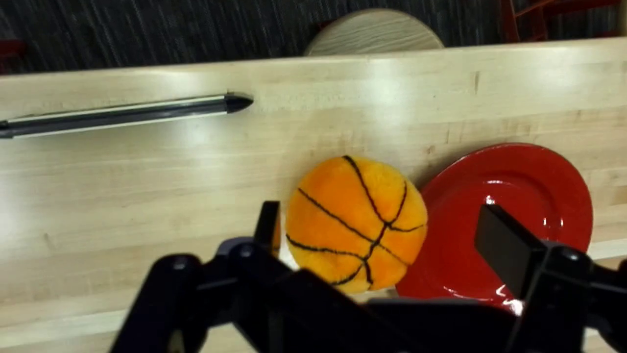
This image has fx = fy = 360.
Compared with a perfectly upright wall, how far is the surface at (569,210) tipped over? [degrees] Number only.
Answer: 81
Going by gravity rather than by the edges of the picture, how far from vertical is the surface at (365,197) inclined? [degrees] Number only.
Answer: 56
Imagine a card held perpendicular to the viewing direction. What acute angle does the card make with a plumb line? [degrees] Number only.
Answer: 71
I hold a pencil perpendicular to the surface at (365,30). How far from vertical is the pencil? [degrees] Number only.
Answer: 3
